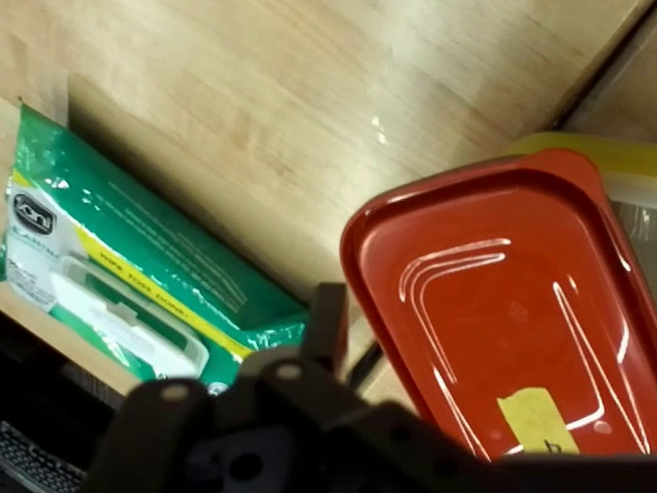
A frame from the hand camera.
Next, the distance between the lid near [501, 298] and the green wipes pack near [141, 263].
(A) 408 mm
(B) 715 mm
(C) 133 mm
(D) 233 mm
D
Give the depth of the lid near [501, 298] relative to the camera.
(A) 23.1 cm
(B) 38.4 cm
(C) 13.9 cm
A
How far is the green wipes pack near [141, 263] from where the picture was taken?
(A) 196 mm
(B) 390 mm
B
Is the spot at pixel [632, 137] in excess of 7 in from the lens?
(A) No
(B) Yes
B
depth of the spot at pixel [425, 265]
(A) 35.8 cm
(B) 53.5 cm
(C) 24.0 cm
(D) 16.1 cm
C
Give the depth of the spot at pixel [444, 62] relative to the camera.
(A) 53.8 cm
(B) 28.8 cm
B
